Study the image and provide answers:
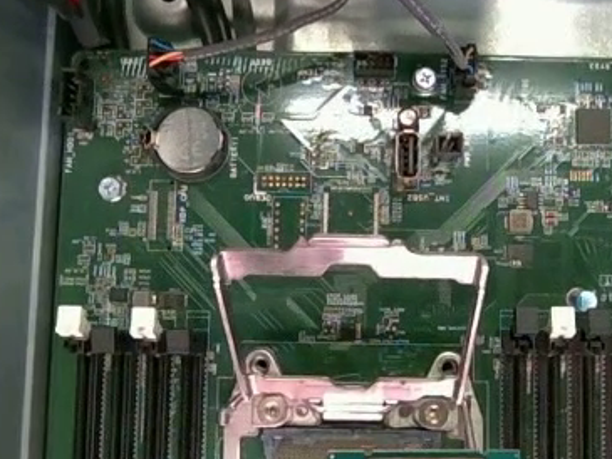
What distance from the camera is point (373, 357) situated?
0.195 metres

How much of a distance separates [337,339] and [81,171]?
0.093m

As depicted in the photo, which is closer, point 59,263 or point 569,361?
point 569,361

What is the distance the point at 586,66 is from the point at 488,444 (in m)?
0.120

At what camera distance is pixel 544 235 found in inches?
7.68

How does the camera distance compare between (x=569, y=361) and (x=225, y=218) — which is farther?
(x=225, y=218)

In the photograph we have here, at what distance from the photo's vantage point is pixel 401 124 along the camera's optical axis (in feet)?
0.629

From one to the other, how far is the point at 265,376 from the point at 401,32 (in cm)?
11.9

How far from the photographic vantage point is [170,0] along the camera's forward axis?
0.231 m

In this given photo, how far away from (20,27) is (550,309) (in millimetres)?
166

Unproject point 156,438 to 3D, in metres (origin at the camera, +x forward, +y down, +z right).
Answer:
(0.195, 0.061, -0.043)

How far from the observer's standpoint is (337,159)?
0.670ft

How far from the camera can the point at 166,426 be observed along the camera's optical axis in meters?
0.195

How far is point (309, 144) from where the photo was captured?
0.206 m

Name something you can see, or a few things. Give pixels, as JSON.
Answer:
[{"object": "cpu cover", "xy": [349, 253]}]

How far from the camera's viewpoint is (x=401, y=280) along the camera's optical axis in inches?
7.75

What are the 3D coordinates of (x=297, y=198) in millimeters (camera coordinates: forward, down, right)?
(204, -9, -2)
